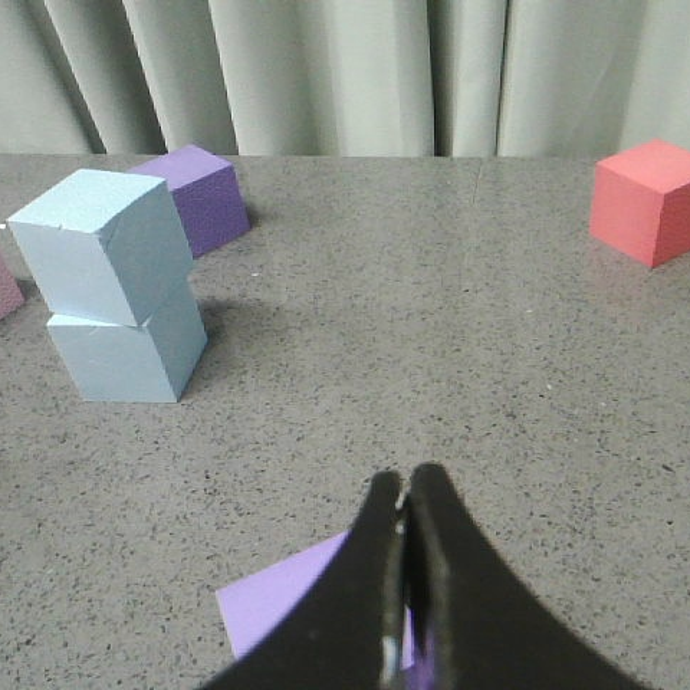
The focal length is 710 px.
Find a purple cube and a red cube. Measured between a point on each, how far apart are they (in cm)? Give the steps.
Purple cube: pixel (201, 180), depth ≈ 53.0 cm
Red cube: pixel (659, 190), depth ≈ 46.7 cm
Gap in the image plane ≈ 31.9 cm
Depth gap = 53.0 − 46.7 = 6.3 cm
Straight-line distance = √(gap in the image plane² + depth gap²) = √(31.9² + 6.3²) = 32.5 cm
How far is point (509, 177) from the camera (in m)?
0.618
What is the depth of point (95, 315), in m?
0.394
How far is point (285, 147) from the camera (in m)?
0.702
